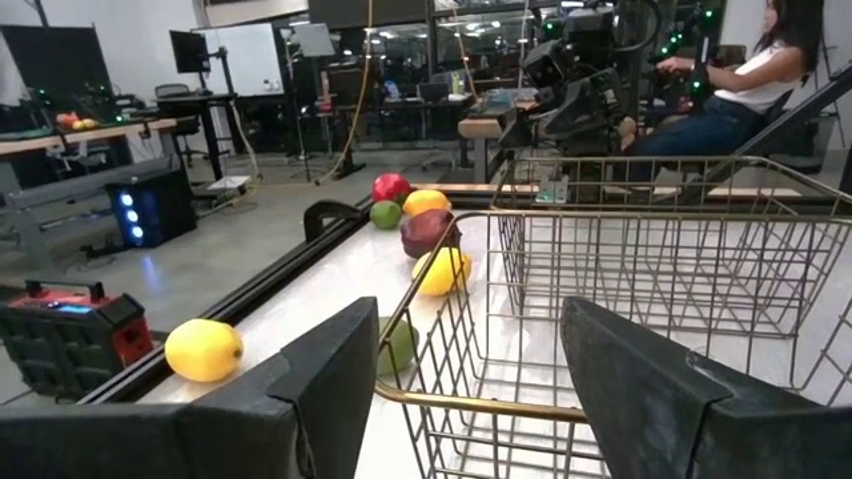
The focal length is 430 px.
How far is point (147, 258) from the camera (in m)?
3.028
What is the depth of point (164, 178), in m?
3.239
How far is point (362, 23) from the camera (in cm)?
463.4
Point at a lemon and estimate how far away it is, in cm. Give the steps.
Location: (203, 343)
Endpoints: (165, 350), (242, 350)
Apparent span = 242 - 165 = 77 px
True span ≈ 6.2 cm
Depth = focal length × true span / apparent span = 430 × 6.2 / 77 = 34.6 cm
